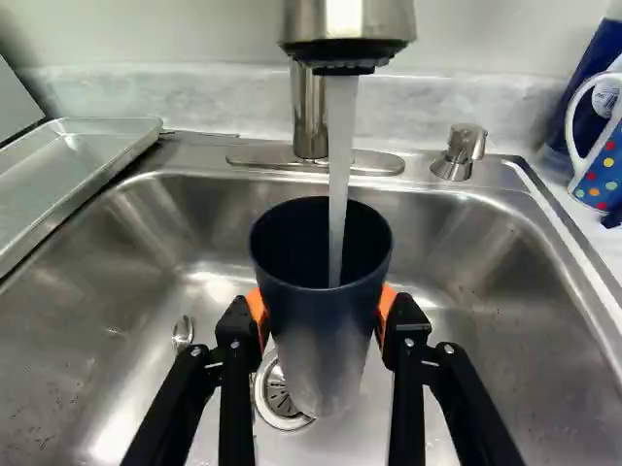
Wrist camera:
Q: Looking at this photo, is the dark cup at (x=321, y=334) farther from the camera than the surface at (x=86, y=49)?
Options: Yes | No
A: No
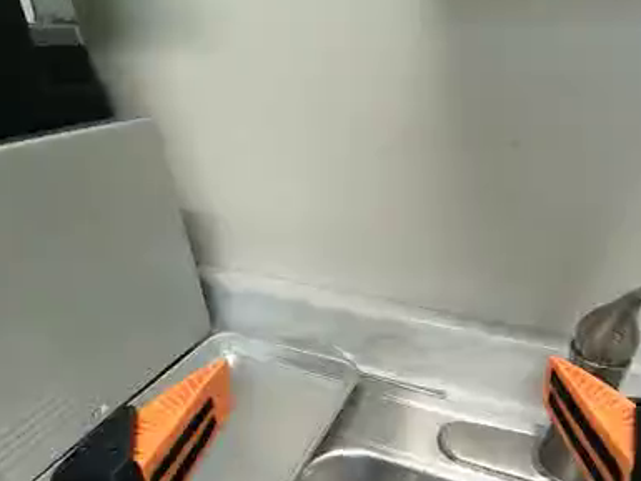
Q: Looking at this photo, is the surface at (x=272, y=288) farther from the camera than the surface at (x=32, y=378)?
Options: Yes | No
A: Yes
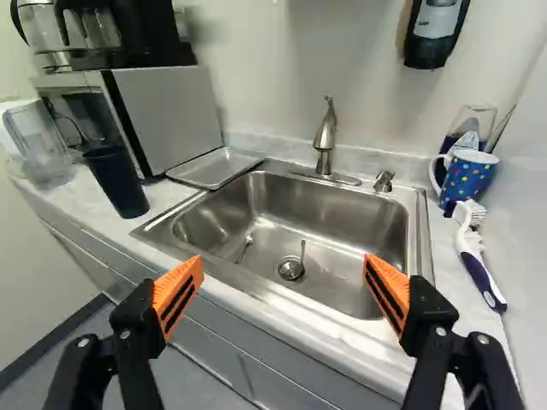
Q: Looking at this photo, is the dark cup at (x=117, y=181) farther from the camera than the small metal fixture at (x=385, y=181)?
Options: No | Yes
A: No
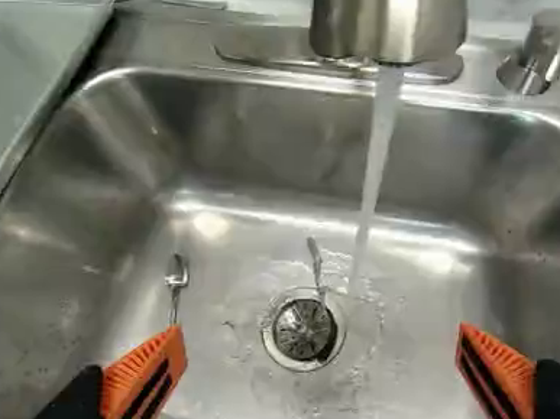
Q: Looking at this photo, is the surface at (x=525, y=207) farther from the camera than the drain at (x=306, y=330)?
Options: Yes | No
A: No
